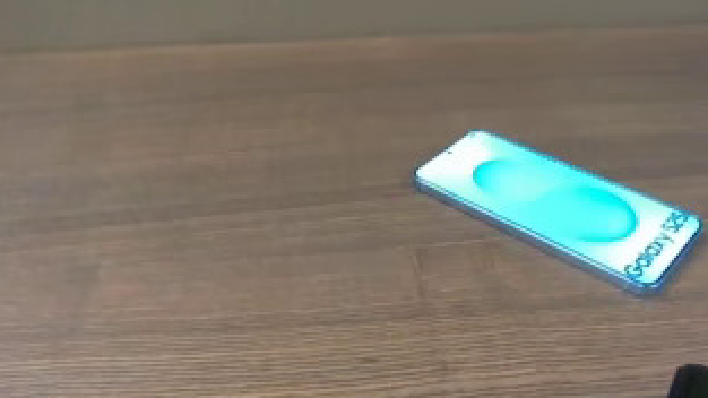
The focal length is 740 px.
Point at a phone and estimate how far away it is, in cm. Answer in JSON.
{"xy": [586, 218], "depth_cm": 39.0}
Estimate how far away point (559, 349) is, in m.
0.321
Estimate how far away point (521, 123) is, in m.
0.492
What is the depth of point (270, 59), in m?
0.586
